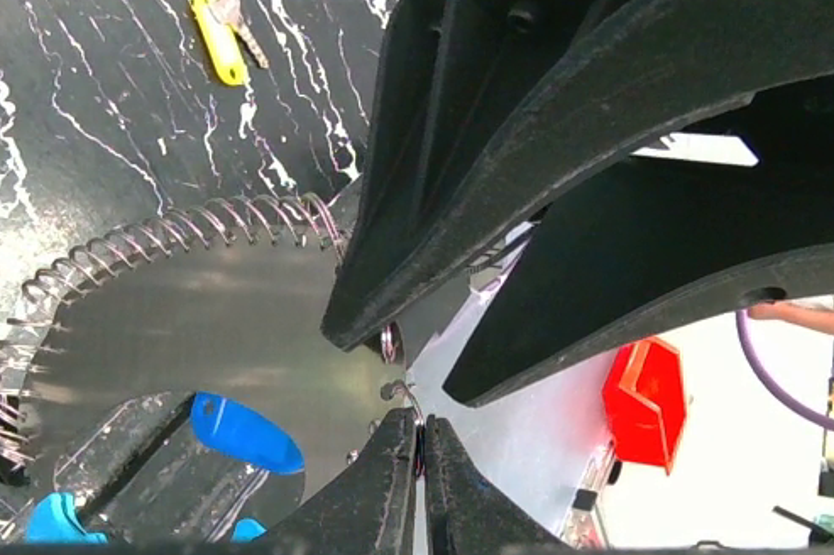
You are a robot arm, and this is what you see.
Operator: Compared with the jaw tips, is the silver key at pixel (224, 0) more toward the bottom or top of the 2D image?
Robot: The silver key at pixel (224, 0) is nearer the top of the 2D image than the jaw tips.
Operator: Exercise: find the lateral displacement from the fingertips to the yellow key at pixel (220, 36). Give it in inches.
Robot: That's 4.4 inches left.
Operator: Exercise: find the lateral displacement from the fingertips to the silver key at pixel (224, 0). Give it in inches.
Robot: That's 4.3 inches left.
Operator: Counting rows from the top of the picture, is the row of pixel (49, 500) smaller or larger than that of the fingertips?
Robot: The row number is larger for pixel (49, 500).
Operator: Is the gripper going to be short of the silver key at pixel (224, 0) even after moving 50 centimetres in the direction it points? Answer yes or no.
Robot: No.
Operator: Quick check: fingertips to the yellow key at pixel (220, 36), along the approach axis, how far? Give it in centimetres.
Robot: Looks like 27.7 centimetres.
